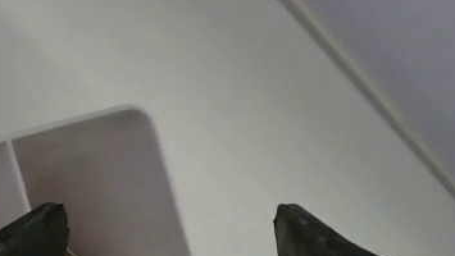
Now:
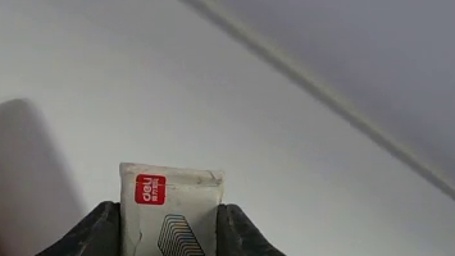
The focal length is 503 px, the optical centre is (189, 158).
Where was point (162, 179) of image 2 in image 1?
moved
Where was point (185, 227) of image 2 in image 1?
moved
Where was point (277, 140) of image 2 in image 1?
[335, 143]
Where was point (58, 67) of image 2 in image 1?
[134, 34]
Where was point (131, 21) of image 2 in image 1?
out of view
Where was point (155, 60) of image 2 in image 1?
[230, 40]
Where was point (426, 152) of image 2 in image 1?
out of view
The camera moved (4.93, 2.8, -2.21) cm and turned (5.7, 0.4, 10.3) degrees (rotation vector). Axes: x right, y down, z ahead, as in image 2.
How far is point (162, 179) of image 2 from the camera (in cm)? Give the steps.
In image 1: it moved, so can't triangulate
Depth by eye ≈ 14.8 cm
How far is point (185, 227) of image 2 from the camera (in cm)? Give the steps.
In image 1: it moved, so can't triangulate
Depth by eye ≈ 14.5 cm
